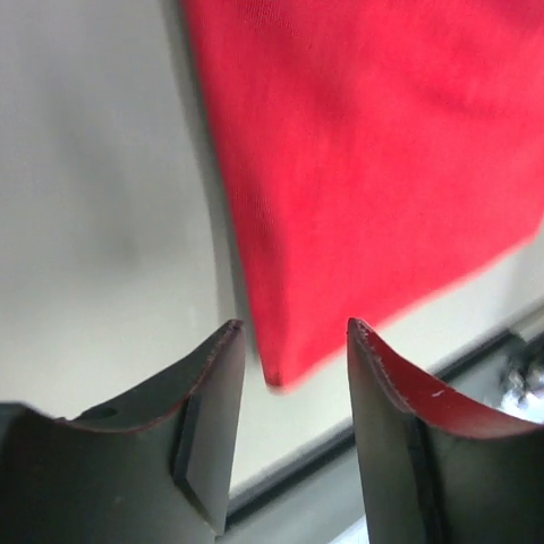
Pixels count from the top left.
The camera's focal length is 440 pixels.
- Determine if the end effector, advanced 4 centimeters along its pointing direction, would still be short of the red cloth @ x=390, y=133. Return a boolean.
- True
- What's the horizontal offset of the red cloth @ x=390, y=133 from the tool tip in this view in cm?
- That's 3.9 centimeters to the right.
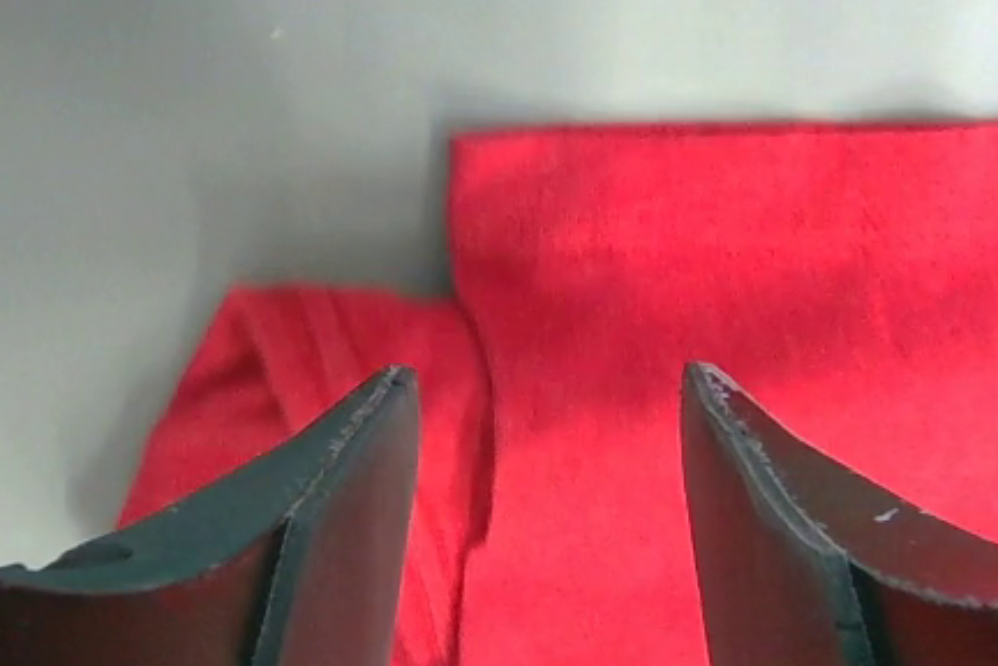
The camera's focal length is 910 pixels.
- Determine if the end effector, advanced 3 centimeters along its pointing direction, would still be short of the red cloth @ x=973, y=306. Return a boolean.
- True
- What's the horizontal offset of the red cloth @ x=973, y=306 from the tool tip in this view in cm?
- That's 10.0 centimeters to the right.
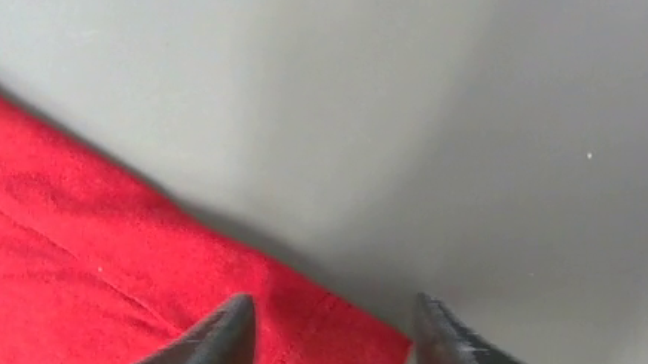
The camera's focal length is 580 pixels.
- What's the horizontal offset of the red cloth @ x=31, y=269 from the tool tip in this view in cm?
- That's 9.6 centimeters to the left.
